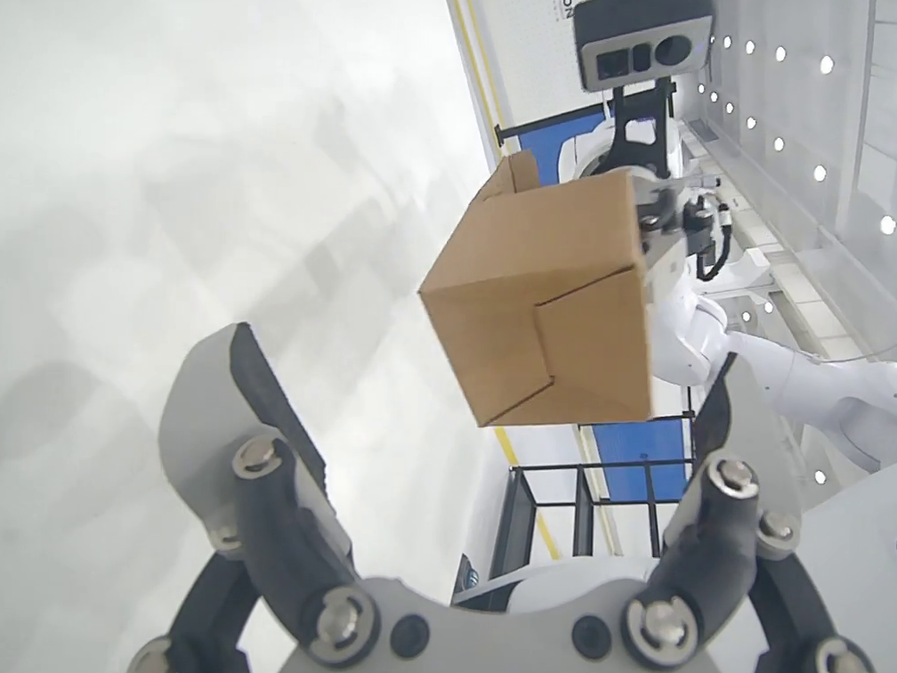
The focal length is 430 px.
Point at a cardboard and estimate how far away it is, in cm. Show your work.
Position in the image: (534, 301)
Endpoints: (420, 294), (643, 282)
Span in the image = √((643 − 420)² + (294 − 282)²) = 223 px
Physical span ≈ 8.0 cm
Distance from the camera = focal length × physical span / span in the image = 430 × 8.0 / 223 = 15.4 cm
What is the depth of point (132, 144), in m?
0.161
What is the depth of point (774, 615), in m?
0.070
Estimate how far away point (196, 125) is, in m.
0.190
